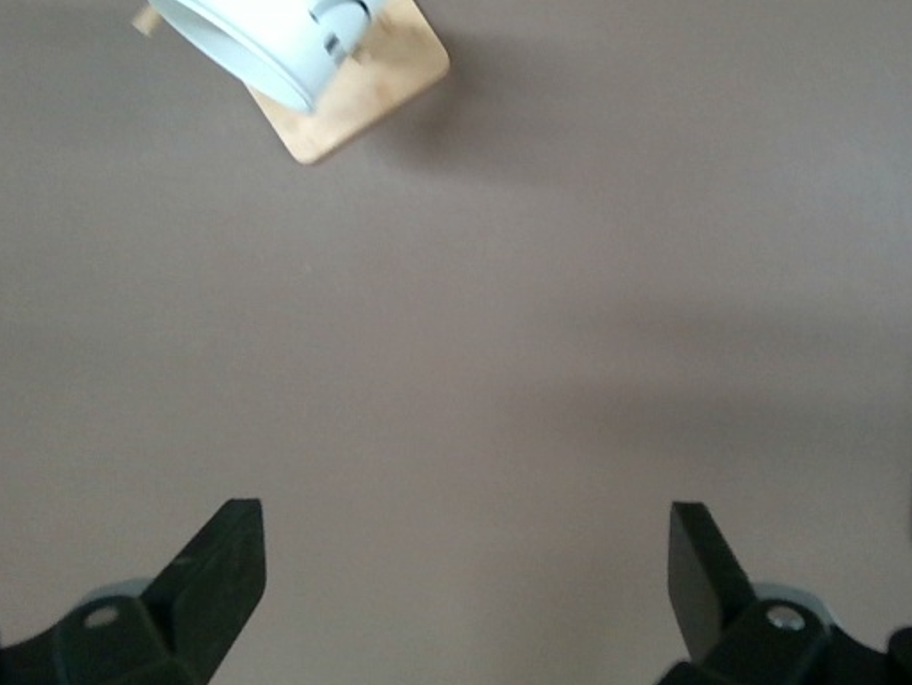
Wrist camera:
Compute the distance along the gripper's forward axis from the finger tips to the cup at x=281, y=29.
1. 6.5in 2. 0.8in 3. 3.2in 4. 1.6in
1

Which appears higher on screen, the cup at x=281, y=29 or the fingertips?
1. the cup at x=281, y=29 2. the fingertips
1

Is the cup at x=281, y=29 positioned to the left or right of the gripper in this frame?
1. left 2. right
1

